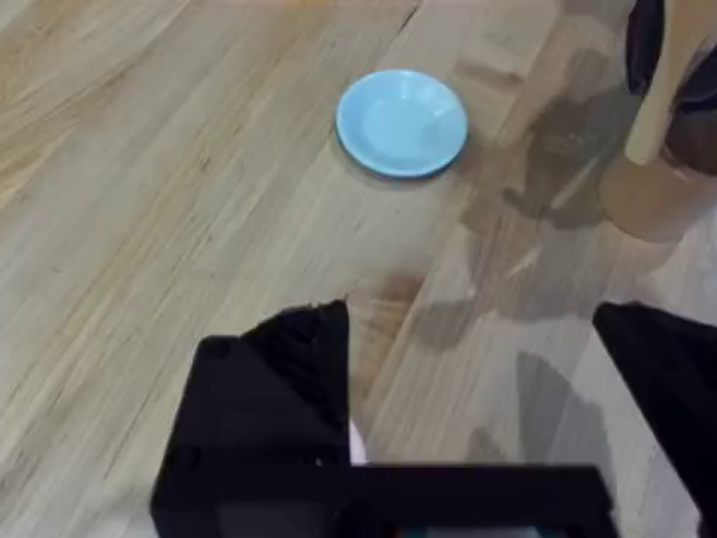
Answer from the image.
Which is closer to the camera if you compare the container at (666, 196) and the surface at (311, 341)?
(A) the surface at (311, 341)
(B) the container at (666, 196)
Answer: A
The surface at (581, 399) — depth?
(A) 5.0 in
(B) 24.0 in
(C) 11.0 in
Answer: C
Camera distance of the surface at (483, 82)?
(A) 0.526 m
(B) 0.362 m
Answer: B
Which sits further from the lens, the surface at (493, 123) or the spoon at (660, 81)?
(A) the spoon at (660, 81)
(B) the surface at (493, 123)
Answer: B
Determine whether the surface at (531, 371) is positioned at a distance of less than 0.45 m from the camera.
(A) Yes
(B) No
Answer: A
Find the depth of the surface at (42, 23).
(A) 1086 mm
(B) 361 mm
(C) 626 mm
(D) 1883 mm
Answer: B
